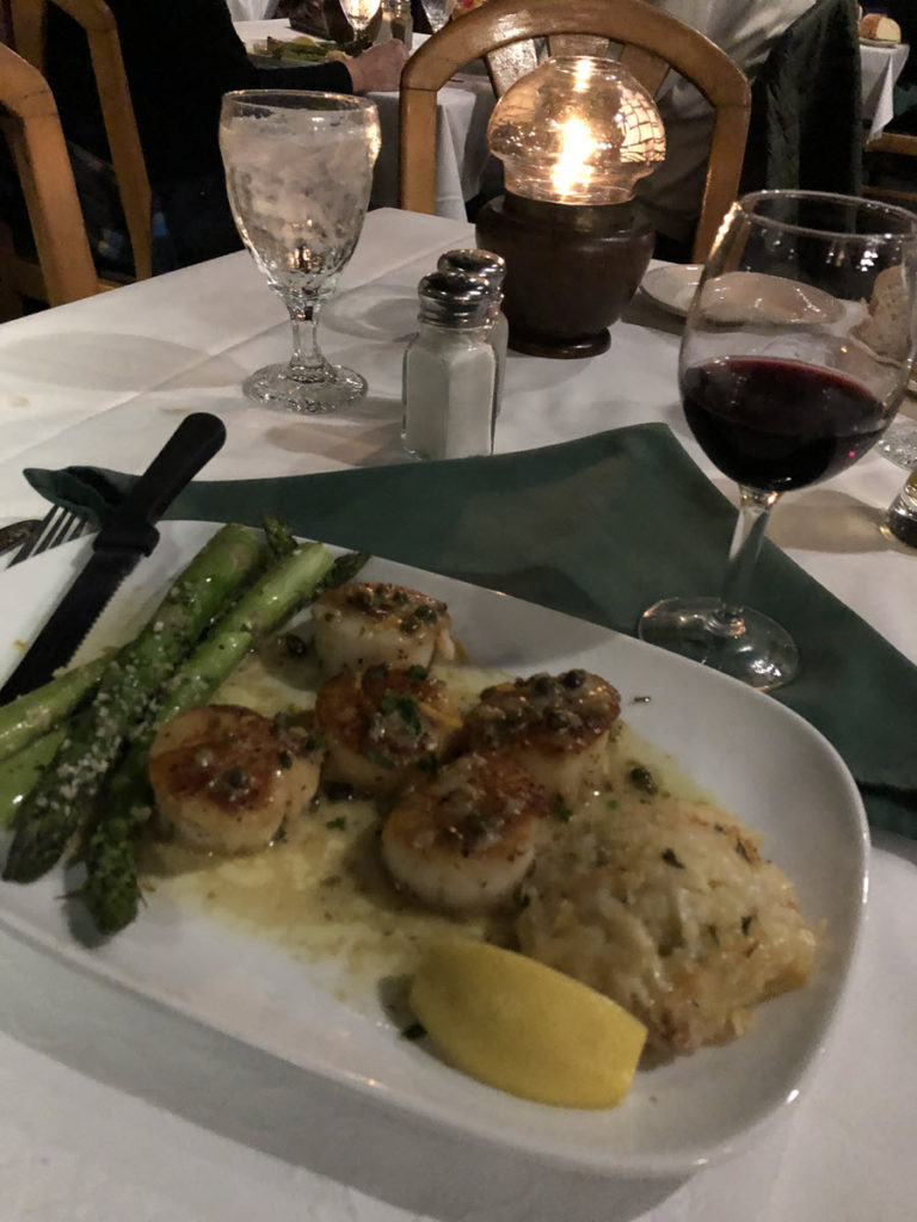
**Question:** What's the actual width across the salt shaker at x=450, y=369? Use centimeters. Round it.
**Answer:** 4cm

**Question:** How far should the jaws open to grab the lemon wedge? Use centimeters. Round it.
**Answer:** 4cm

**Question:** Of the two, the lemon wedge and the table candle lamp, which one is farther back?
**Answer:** The table candle lamp

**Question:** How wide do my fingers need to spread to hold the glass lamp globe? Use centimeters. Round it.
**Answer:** 10cm

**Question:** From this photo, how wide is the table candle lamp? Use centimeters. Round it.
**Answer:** 9cm

